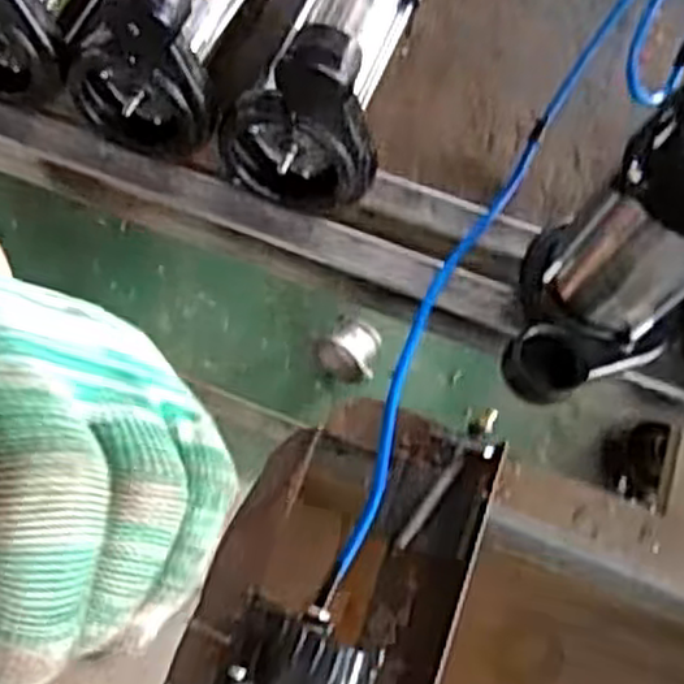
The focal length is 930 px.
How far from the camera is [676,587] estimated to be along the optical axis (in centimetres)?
71.3

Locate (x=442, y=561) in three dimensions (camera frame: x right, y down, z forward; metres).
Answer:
(0.065, 0.146, 0.659)

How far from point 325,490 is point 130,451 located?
2.391 feet

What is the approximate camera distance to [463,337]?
772 mm

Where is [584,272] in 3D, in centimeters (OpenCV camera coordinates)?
(17.5, -5.3, 71.8)

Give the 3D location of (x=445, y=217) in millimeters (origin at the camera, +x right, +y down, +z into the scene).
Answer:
(81, -103, 773)

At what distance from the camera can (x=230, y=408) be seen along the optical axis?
1338mm

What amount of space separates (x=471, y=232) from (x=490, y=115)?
0.127m

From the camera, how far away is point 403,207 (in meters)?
0.767

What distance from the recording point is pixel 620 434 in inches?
61.58

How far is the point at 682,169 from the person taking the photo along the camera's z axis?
0.567m

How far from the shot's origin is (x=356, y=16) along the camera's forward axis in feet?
2.401

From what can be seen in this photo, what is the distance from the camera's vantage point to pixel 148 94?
711mm

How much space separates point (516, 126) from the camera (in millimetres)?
818
